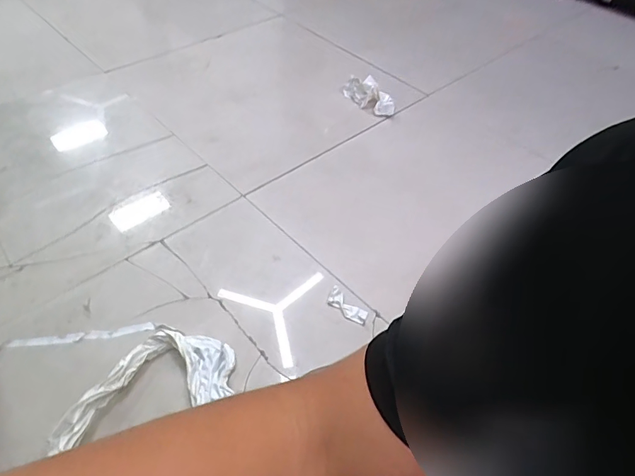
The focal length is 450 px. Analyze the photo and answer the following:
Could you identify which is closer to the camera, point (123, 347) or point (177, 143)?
point (123, 347)

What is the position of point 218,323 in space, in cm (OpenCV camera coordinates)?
(-15.5, 13.3, 69.7)

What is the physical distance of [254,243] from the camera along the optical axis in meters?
0.812

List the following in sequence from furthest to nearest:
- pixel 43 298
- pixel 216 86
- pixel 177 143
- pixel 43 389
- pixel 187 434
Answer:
pixel 216 86
pixel 177 143
pixel 43 298
pixel 43 389
pixel 187 434

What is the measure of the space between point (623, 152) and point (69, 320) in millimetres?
725

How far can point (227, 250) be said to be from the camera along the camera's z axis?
2.599 feet

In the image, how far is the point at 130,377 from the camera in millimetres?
622

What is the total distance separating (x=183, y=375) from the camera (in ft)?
2.116

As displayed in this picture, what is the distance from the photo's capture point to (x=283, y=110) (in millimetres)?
1143

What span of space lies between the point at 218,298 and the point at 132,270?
166 mm

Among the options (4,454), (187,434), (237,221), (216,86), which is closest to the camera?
(187,434)

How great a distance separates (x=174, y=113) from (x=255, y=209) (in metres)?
0.556

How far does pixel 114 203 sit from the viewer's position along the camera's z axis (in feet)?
2.833

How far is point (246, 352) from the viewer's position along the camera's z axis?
2.204ft

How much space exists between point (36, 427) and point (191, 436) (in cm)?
48.4

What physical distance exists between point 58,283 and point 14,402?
0.642 feet

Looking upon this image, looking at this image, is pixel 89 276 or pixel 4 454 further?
pixel 89 276

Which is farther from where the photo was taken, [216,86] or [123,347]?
[216,86]

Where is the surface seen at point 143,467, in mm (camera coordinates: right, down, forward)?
(-82, 109, 212)

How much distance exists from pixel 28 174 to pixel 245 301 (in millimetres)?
538

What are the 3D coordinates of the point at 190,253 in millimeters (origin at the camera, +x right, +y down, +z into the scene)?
(-223, 27, 788)

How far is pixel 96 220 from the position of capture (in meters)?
0.827

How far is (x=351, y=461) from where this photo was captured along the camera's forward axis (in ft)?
0.770
